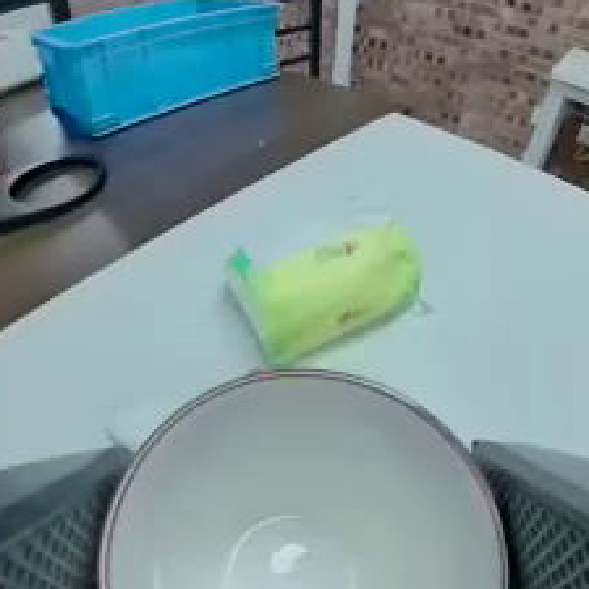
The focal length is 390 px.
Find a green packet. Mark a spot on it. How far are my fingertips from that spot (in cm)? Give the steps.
Where the fingertips would meet: at (328, 439), depth ≈ 11.0 cm
Green packet: at (320, 294), depth ≈ 26.5 cm
Ahead = object depth - fingertip depth = 26.5 - 11.0 = 15.5 cm
Right of the fingertips ≈ 0.5 cm
Down from the fingertips ≈ -2.8 cm
Total distance = √(ahead² + right² + down²) = √(15.5² + 0.5² + (-2.8)²) = 15.8 cm
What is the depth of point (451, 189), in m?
0.460
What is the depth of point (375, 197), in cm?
44.1
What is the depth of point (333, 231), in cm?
29.3
